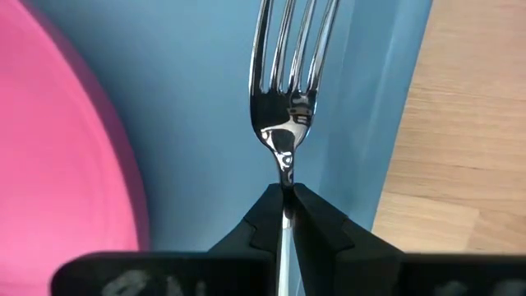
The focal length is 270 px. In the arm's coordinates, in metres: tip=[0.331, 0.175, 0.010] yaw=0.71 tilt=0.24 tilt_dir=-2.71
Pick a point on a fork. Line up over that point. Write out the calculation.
Fork: pixel (283, 90)
Going straight down, the gripper lands at: (292, 181)
Gap right in the picture ≈ -0.002 m
Gap up in the picture ≈ 0.042 m
Picture right, in the arm's axes = (cos(yaw), sin(yaw)) = (cos(0.71), sin(0.71)) = (0.758, 0.652)
Picture up, in the arm's axes = (-sin(yaw), cos(yaw)) = (-0.652, 0.758)
Move = gap right × picture right + gap up × picture up = -0.002 × (0.758, 0.652) + 0.042 × (-0.652, 0.758) = (-0.029, 0.031) m
New position = tip + move = (0.331, 0.175) + (-0.029, 0.031) = (0.302, 0.206) m
Length of the move = √((-0.029)² + 0.031²) = 0.042 m
Already lined up (within 0.02 m)? 0.042 ≥ 0.02, so no
